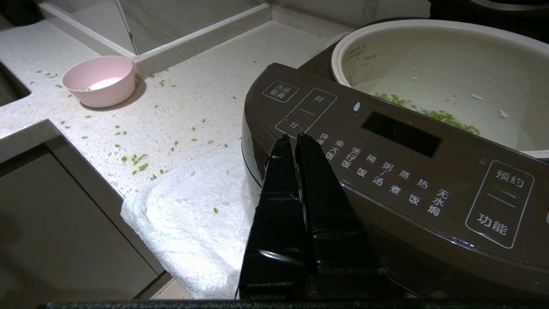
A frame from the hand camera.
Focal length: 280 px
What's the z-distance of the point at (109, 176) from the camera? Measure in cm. about 40.2 cm
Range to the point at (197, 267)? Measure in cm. about 30.4 cm
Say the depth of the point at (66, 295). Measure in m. about 0.763 m
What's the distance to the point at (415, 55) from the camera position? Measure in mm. about 359 mm
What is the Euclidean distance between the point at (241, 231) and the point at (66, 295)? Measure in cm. about 75.6 cm
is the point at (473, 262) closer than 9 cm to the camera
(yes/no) no
